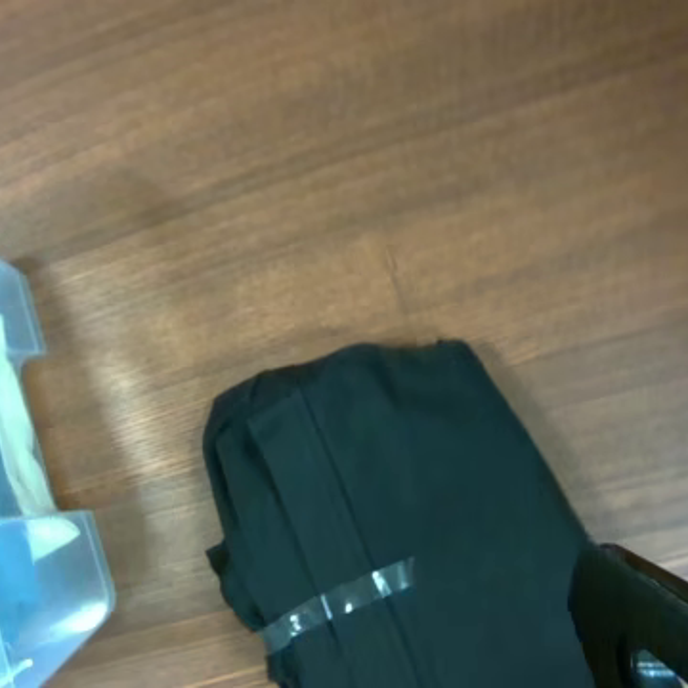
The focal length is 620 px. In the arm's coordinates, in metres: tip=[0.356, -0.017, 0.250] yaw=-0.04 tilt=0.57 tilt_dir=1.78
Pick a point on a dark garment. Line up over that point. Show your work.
Dark garment: pixel (377, 467)
Going straight down, the gripper lands at: (360, 465)
Offset right in the image ≈ 0.009 m
Offset up in the image ≈ -0.001 m
Image right, in the arm's axes = (cos(yaw), sin(yaw)) = (cos(-0.04), sin(-0.04)) = (0.999, -0.040)
Image up, in the arm's axes = (-sin(yaw), cos(yaw)) = (0.040, 0.999)
Move = offset right × image right + offset up × image up = 0.009 × (0.999, -0.040) + (-0.001) × (0.040, 0.999) = (0.009, -0.001) m
Target = tip + move = (0.356, -0.017) + (0.009, -0.001) = (0.365, -0.018) m
Distance to move = √(0.009² + (-0.001)²) = 0.009 m
Lined up to begin with (within 0.02 m)? 0.009 < 0.02, so yes
